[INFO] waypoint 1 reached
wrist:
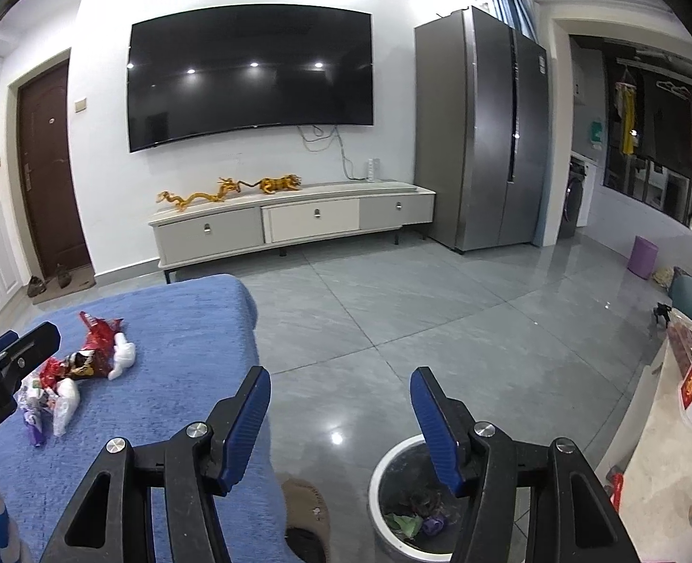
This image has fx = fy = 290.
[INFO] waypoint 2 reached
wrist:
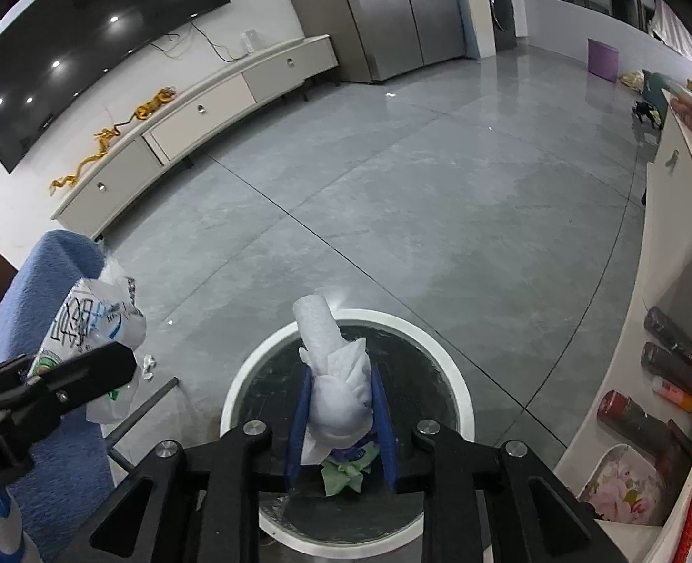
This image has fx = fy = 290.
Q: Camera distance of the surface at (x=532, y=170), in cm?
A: 76 centimeters
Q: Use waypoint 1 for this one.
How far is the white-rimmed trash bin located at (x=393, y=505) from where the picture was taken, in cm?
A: 47 centimeters
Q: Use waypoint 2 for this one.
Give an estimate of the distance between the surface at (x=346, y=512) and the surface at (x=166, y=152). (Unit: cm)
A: 163 centimeters
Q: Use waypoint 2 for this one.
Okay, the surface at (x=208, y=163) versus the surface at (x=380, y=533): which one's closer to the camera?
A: the surface at (x=380, y=533)
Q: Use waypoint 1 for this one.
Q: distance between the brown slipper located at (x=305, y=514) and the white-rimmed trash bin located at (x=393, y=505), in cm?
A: 19 centimeters
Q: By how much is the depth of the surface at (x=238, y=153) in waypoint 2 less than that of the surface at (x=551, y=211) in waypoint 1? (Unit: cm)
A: 77 centimeters
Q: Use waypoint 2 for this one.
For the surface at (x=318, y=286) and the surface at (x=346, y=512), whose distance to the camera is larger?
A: the surface at (x=318, y=286)
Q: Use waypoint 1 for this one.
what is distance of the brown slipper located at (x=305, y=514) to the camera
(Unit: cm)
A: 47 centimeters
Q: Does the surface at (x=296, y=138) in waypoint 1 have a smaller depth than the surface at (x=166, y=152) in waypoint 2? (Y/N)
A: N
